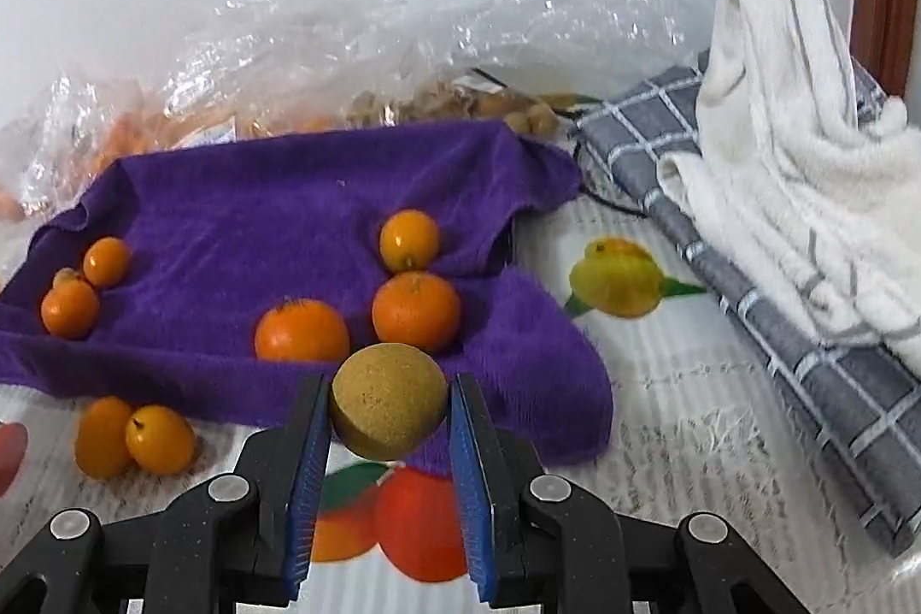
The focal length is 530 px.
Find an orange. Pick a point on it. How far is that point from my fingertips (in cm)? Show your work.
Where the fingertips would meet: at (392, 400), depth ≈ 12.9 cm
Orange: at (413, 311), depth ≈ 22.9 cm
Ahead = object depth - fingertip depth = 22.9 - 12.9 = 10.0 cm
Right of the fingertips ≈ 1.0 cm
Down from the fingertips ≈ -1.2 cm
Distance = sqrt(ahead^2 + right^2 + down^2) = sqrt(10.0^2 + 1.0^2 + (-1.2)^2) = 10.1 cm
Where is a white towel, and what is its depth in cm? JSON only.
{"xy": [841, 218], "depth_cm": 17.0}
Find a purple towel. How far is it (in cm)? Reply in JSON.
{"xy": [233, 230], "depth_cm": 35.1}
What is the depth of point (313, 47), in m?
0.39
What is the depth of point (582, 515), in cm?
6.8
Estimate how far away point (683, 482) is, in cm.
17.0
